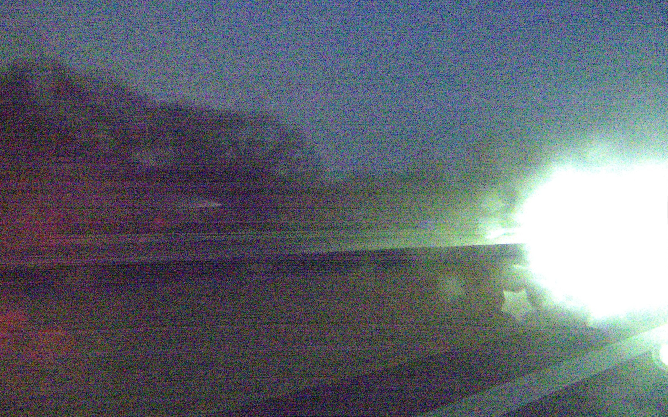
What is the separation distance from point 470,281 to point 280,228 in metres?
23.5

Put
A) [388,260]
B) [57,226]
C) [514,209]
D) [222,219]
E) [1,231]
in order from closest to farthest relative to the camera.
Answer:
[388,260] < [1,231] < [57,226] < [222,219] < [514,209]

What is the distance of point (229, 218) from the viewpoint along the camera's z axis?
2690 centimetres

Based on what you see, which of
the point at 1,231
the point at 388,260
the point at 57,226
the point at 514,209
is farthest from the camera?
the point at 514,209

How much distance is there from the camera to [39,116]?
31.4m

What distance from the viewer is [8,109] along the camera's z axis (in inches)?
1193

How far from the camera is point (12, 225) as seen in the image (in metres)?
20.5

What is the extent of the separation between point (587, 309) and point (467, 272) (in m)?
2.60

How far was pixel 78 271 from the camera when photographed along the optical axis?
13.1 ft

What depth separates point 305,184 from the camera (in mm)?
30549

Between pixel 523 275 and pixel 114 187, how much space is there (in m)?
25.2

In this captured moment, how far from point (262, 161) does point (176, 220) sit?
14.3 metres

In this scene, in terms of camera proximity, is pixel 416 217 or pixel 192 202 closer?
pixel 192 202

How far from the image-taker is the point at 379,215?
34646mm

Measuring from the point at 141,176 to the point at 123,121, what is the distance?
12.2m

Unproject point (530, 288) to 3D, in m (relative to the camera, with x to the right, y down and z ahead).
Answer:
(2.88, 1.11, 5.08)

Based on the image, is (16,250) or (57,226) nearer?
(16,250)

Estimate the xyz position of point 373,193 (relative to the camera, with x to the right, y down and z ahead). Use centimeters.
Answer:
(366, -172, 3416)

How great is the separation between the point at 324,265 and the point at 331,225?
85.5 ft

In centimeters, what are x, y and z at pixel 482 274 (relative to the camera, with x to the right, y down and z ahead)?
(193, 80, 453)

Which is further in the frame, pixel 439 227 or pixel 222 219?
pixel 439 227

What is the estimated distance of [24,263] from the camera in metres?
3.80

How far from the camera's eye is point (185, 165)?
2508 cm
